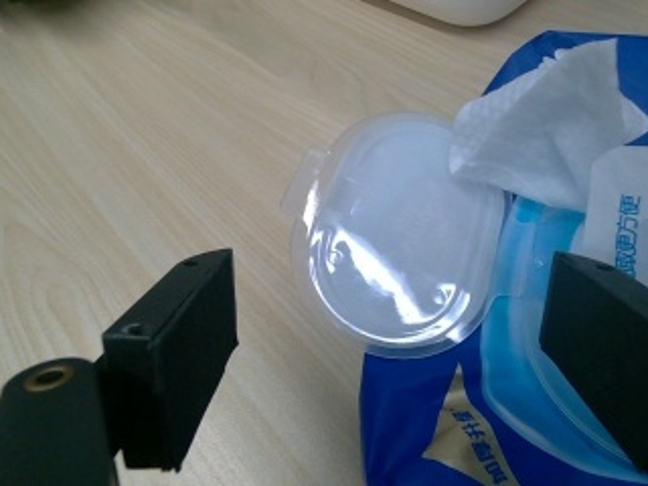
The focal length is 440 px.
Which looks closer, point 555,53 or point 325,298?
point 325,298

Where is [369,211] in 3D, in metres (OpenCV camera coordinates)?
(0.015, -0.010, 0.140)

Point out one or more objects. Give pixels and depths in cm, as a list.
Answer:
- wipes pack (628, 252): 9.8 cm

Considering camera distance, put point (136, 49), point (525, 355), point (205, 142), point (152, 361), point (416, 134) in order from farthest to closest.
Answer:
point (136, 49) → point (205, 142) → point (416, 134) → point (525, 355) → point (152, 361)

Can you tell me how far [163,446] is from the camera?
0.229ft

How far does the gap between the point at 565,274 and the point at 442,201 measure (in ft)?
0.197

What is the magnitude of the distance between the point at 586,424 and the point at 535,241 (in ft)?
0.178

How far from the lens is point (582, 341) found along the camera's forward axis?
0.264ft

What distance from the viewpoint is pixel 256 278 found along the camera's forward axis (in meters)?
0.185

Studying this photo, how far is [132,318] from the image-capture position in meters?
0.071

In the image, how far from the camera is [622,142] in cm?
9.6

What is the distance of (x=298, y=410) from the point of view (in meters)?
0.153

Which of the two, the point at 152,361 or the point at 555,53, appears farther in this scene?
the point at 555,53

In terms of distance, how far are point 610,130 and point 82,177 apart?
236 millimetres

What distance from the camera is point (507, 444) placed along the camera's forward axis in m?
0.101

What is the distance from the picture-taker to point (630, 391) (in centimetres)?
6.9

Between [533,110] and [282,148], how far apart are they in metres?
0.135

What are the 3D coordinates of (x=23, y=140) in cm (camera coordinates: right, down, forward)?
(-17.2, -5.9, 25.9)
